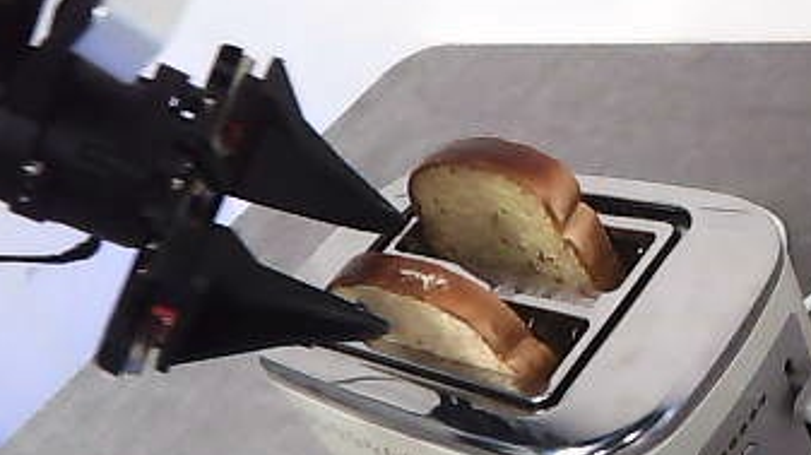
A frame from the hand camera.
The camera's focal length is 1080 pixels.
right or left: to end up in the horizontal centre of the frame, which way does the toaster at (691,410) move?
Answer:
left
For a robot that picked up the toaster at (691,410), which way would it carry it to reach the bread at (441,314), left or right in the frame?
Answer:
left
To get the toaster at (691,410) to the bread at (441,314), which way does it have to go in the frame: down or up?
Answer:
up
